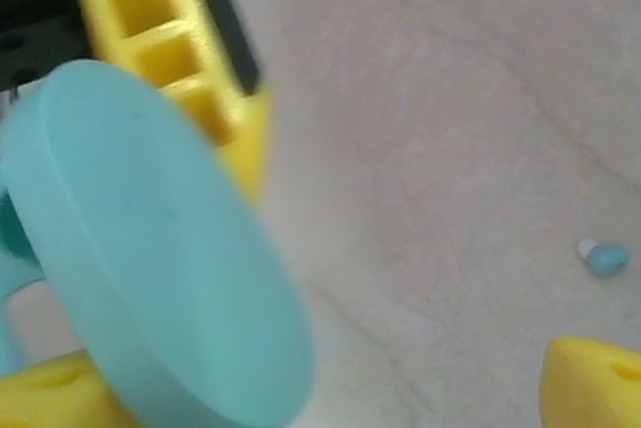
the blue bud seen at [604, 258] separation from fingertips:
0.33 m
